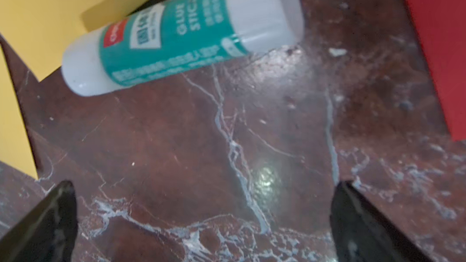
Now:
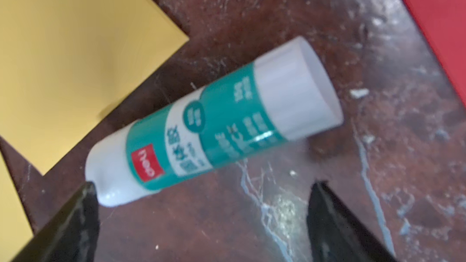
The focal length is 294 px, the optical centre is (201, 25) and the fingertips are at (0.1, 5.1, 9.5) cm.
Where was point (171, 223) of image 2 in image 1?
[148, 144]
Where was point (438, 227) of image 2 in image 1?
[385, 188]
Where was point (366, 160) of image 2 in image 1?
[332, 117]
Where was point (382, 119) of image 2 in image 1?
[353, 81]
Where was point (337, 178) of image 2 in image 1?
[303, 129]
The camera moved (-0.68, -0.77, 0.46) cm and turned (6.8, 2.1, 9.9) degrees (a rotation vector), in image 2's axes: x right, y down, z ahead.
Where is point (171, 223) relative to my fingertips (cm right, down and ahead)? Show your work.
Match in image 1: (148, 144)
Lens distortion: small, but non-square pixels can throw off triangulation
Depth: about 13.9 cm
Right of the camera: about -1.4 cm
Down from the camera: about 8.7 cm
From the fingertips = (right, down, depth) - fingertips = (-1.4, 8.7, 13.9) - (0.1, 5.1, 9.5) = (-1.5, 3.6, 4.4) cm
Would the fingertips close on that exact spot? no
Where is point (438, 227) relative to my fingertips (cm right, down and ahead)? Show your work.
Match in image 1: (385, 188)
Lens distortion: small
Corrected for the turn = (385, 188) rotated by (-6.8, -2.1, -9.9) degrees = (412, 196)
Disparity in y = 196 - 227 = -31 px
Pixels from centre = 196 - 25 = 171 px
Depth = (focal length * move down - pixels from centre * move ahead) / disparity = (294 * (-0.77) - 171 * 0.46) / (-31) = (-226.38 - 78.66) / (-31) = -305.04 / (-31) = 9.8 cm
Right of the camera: about 8.0 cm
Down from the camera: about 6.3 cm
From the fingertips = (right, down, depth) - fingertips = (8.0, 6.3, 9.8) - (0.1, 5.1, 9.5) = (7.9, 1.2, 0.3) cm
Would the fingertips close on that exact spot? no
